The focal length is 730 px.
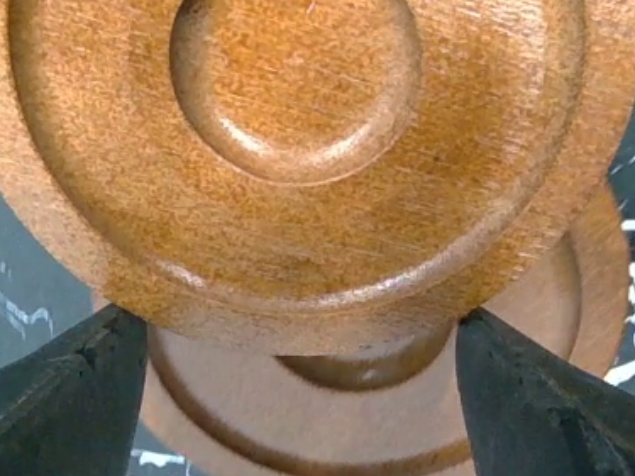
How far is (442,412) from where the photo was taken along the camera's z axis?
0.167 meters

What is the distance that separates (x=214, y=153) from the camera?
0.123 meters

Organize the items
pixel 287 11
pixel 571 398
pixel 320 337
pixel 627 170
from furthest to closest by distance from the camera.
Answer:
pixel 627 170 → pixel 320 337 → pixel 287 11 → pixel 571 398

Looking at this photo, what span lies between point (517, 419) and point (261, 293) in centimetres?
5.0

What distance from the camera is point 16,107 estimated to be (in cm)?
11.5

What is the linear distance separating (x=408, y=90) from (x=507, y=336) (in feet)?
0.143

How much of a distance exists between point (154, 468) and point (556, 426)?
0.140 m

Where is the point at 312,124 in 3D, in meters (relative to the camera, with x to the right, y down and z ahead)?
(-0.001, -0.019, 0.122)

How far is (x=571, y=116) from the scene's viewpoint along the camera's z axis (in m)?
0.117

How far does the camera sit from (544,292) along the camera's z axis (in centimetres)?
14.6

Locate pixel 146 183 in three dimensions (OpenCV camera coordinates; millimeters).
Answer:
(-29, -9, 124)

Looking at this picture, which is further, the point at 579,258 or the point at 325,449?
the point at 325,449

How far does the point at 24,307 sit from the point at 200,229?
73 millimetres

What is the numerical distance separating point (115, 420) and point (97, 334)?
0.65 inches

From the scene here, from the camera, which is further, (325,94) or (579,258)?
(579,258)

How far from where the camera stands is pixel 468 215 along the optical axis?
0.410 feet

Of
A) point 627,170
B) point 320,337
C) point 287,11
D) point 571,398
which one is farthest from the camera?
point 627,170

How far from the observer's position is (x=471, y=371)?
0.438 feet

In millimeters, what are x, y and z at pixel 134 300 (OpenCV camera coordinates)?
(-33, 11, 133)

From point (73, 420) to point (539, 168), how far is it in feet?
0.271

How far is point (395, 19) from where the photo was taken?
11.5 centimetres

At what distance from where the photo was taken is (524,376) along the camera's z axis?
104 mm

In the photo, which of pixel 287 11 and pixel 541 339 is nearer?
pixel 287 11
